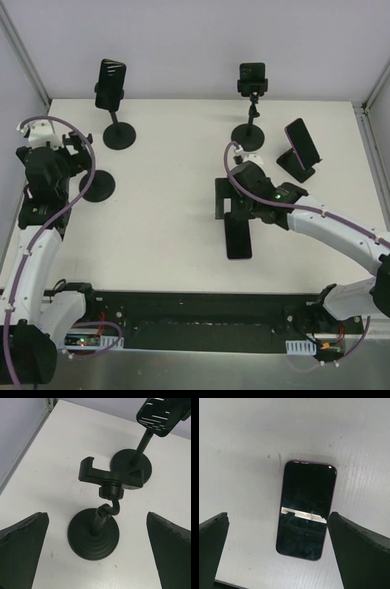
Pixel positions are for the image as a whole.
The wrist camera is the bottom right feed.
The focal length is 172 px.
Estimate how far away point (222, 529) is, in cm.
12.9
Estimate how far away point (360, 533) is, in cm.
10.1
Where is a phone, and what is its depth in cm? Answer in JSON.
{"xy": [306, 510], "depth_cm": 24.7}
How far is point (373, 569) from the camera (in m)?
0.09
